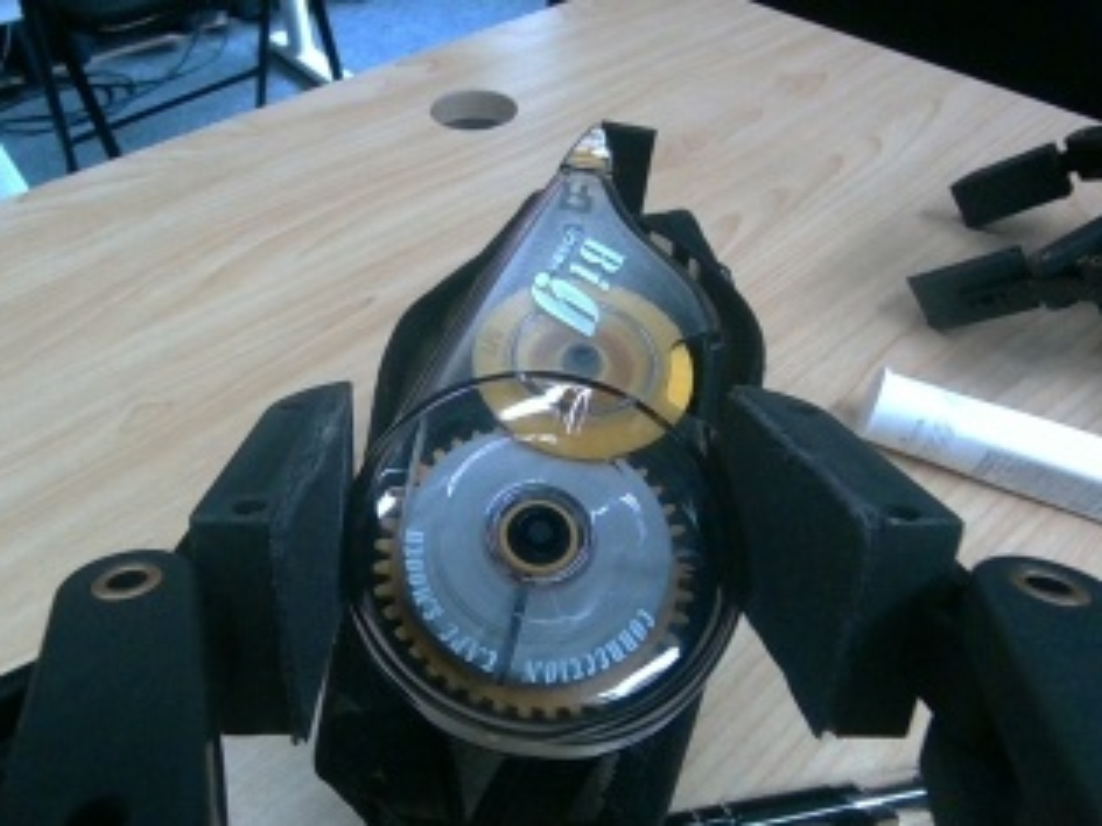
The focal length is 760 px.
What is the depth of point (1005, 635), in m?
0.063
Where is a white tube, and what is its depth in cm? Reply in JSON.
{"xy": [1033, 456], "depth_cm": 23.5}
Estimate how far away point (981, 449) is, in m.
0.240
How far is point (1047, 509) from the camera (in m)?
0.244
